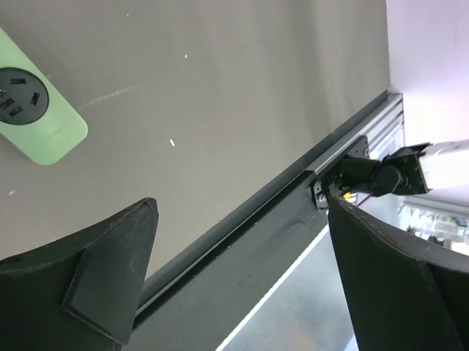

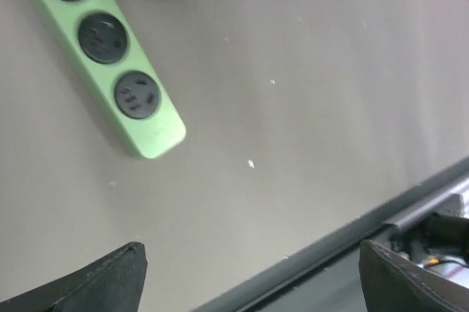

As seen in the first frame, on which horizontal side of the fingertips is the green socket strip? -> left
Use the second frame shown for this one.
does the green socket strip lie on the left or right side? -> left
